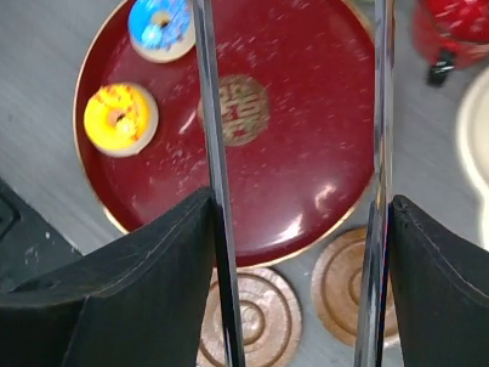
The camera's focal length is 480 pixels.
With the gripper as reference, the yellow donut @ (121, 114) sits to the left.
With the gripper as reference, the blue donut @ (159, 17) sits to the left.
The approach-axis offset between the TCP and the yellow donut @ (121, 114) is 0.222 metres.
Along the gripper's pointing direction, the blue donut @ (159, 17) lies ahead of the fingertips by 0.302 metres.
